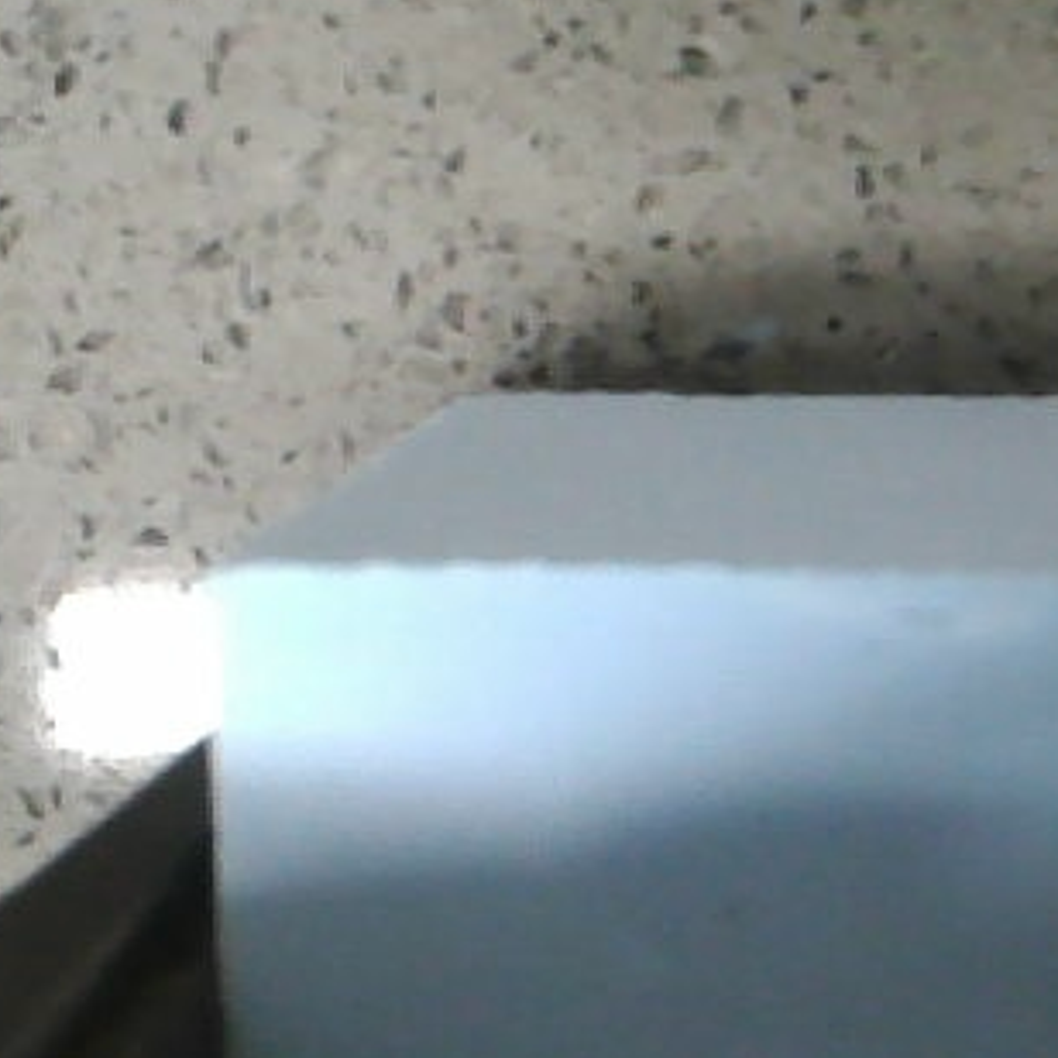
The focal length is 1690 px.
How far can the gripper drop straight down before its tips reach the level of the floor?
3.0 centimeters
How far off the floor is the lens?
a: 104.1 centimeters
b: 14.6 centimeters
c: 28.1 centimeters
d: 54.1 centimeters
b
